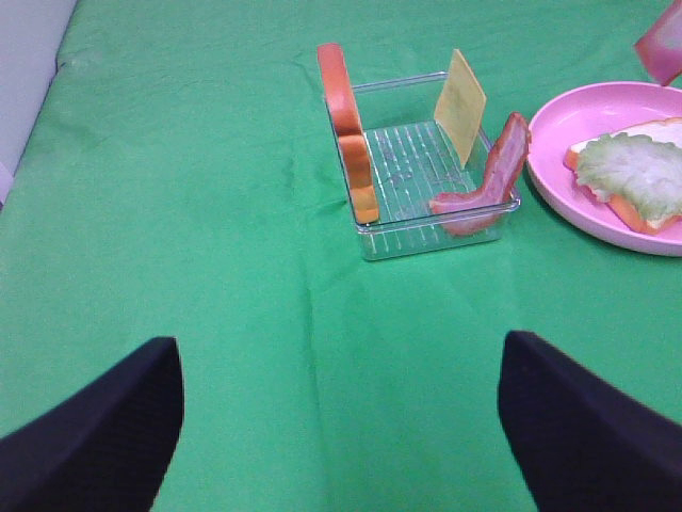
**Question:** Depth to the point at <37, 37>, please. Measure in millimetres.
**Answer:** Depth: 651 millimetres.

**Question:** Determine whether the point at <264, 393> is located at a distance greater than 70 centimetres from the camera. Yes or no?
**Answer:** no

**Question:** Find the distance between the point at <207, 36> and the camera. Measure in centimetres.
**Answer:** Looks like 71.0 centimetres.

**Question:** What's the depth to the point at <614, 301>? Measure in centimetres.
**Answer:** Looks like 40.8 centimetres.

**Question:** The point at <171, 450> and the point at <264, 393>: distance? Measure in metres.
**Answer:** Just about 0.275 metres.

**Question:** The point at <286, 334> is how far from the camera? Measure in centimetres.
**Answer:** I'd estimate 40.9 centimetres.

